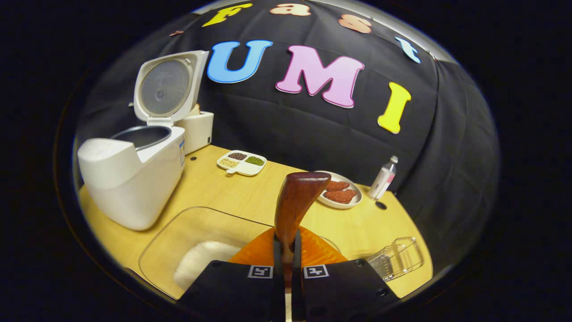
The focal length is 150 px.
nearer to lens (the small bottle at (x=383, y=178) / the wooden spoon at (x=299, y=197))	wooden spoon
